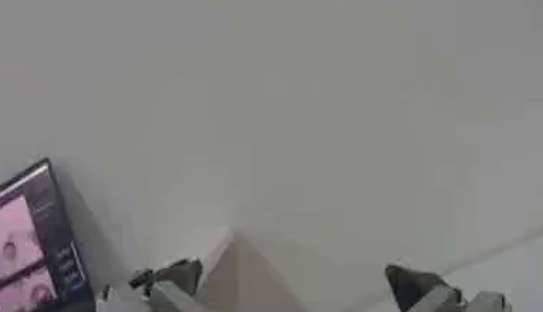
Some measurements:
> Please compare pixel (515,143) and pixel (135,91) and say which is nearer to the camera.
pixel (515,143)
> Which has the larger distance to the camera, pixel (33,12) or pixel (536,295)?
pixel (33,12)
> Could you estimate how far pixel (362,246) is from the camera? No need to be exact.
roughly 705 millimeters
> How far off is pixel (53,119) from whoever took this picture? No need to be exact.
roughly 767 millimeters
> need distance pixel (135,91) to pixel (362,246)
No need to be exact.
roughly 421 millimeters
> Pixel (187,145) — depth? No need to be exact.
roughly 727 millimeters
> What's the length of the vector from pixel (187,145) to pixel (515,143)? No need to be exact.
roughly 469 millimeters
